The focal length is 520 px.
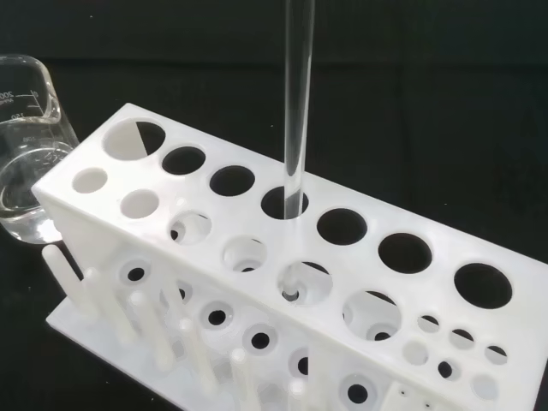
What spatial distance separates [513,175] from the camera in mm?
357

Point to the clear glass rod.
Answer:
(295, 128)

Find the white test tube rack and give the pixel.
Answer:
(258,258)

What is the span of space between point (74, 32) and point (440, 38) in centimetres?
33.3

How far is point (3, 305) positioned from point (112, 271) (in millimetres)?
65

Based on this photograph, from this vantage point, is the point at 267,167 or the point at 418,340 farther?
the point at 267,167

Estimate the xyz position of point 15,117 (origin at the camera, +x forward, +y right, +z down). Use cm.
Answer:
(33.2, -16.4, -5.6)

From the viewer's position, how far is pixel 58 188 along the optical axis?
24.7cm

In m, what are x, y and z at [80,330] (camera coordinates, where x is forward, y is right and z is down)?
(0.291, -0.109, 0.069)

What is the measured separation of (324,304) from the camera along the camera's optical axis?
200 millimetres

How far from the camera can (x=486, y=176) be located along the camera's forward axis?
1.175 feet

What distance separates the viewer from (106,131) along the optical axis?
27.0 cm

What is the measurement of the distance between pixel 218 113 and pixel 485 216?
210 millimetres

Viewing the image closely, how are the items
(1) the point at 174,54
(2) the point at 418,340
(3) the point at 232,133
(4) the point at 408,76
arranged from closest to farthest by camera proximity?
1. (2) the point at 418,340
2. (3) the point at 232,133
3. (4) the point at 408,76
4. (1) the point at 174,54

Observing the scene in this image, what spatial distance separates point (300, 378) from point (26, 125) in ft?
0.628

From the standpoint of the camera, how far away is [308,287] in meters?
0.301

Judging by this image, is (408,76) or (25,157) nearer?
(25,157)

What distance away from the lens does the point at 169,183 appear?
245mm

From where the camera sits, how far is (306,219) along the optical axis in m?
0.227

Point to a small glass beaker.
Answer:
(26, 163)
